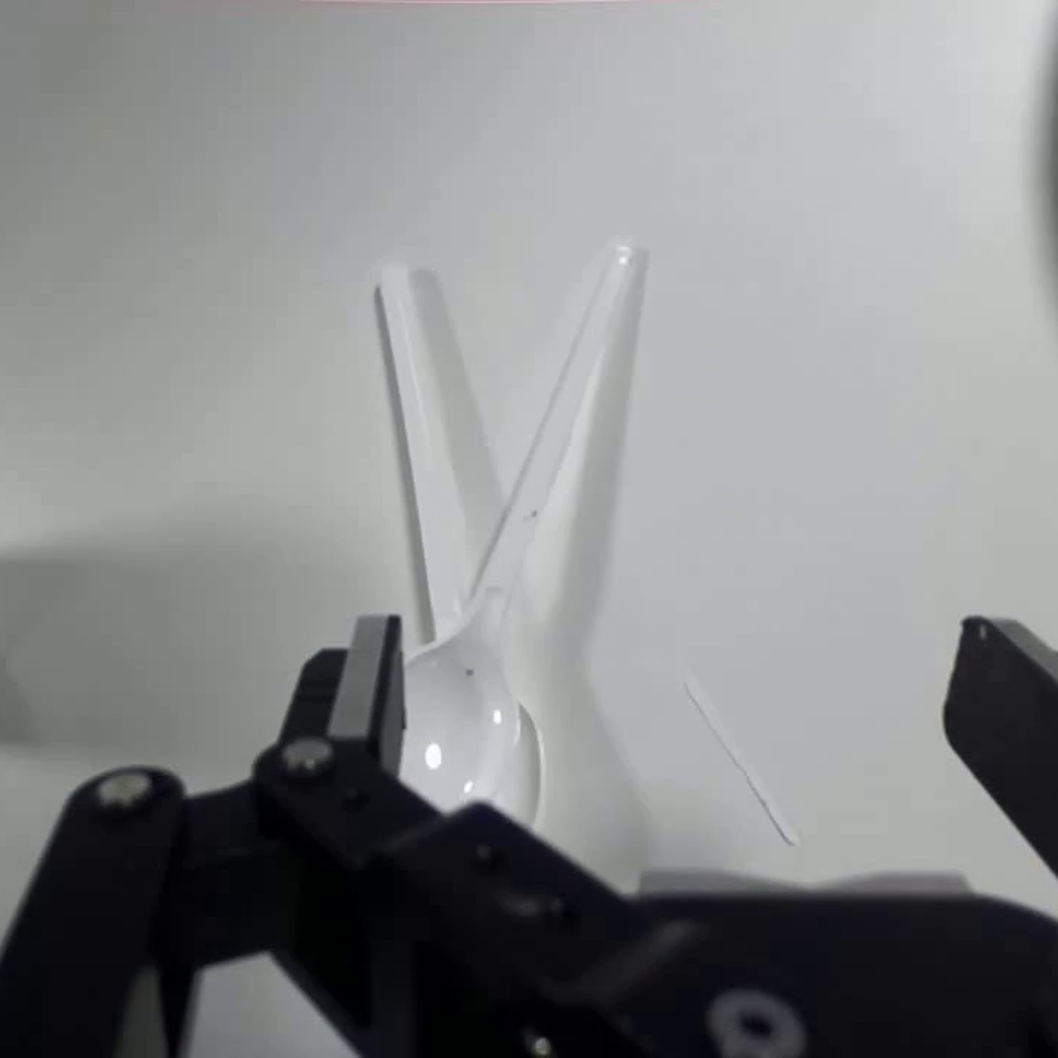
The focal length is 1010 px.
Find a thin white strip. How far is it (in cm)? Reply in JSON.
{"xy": [700, 700], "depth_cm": 25.7}
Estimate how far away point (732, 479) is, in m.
0.26
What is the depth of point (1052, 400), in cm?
23.7
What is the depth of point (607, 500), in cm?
26.4
